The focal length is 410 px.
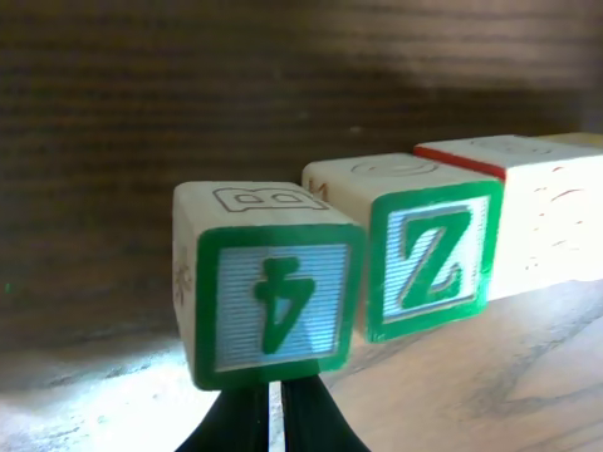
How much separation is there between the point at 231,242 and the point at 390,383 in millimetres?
92

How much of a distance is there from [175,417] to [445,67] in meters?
0.112

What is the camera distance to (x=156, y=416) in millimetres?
101

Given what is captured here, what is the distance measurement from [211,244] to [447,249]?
1.80 inches

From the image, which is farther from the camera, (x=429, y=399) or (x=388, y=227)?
(x=429, y=399)

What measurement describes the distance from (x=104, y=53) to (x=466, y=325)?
0.127 meters

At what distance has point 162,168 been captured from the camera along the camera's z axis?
0.272 ft

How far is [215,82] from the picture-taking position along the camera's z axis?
82mm

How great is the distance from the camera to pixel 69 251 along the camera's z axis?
8.1cm

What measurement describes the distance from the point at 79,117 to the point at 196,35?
1.07 inches

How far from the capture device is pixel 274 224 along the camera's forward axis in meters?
0.063

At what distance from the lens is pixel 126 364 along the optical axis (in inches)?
3.68

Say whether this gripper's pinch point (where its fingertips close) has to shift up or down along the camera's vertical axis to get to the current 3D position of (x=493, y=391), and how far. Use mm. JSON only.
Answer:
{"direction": "down", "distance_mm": 26}

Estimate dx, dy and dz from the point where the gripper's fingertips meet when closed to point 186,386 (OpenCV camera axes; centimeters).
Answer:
(-2.2, 0.7, 0.7)

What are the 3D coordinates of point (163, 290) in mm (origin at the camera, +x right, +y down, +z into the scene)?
(-32, 15, 91)

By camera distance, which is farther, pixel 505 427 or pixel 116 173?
pixel 505 427

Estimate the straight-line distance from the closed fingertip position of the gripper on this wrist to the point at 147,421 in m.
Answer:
0.036

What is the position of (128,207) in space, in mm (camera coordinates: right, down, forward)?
(-36, -4, 83)

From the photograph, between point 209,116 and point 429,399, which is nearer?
point 209,116

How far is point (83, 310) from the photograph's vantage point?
85mm

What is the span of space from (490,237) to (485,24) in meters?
0.056

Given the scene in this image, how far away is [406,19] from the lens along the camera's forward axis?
9.4 centimetres

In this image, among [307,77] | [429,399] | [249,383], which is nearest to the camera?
[249,383]

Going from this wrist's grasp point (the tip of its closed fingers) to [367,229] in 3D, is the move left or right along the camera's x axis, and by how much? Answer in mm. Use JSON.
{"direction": "right", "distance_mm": 18}

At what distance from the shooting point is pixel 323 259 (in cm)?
6.7

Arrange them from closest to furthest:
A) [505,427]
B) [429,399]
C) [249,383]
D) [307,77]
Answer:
[249,383] < [307,77] < [429,399] < [505,427]

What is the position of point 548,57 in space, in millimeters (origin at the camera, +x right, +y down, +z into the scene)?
(66, -46, 114)
